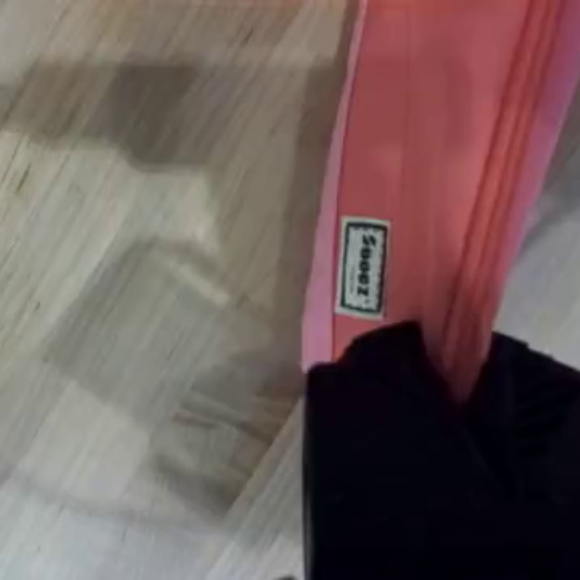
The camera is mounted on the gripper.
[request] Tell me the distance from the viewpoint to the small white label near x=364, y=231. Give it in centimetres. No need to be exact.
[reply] 20 cm.
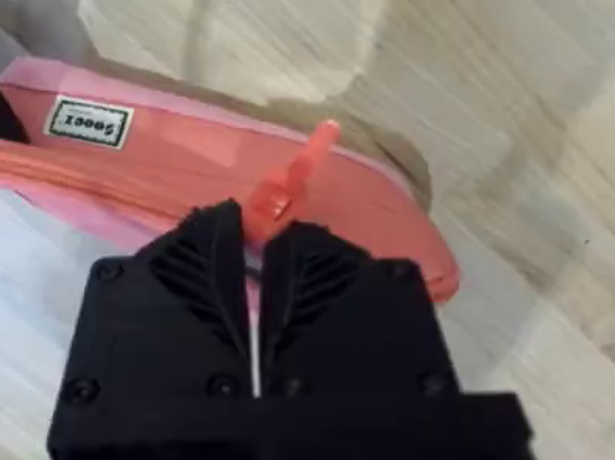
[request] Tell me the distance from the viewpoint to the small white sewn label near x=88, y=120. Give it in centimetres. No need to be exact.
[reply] 26 cm.
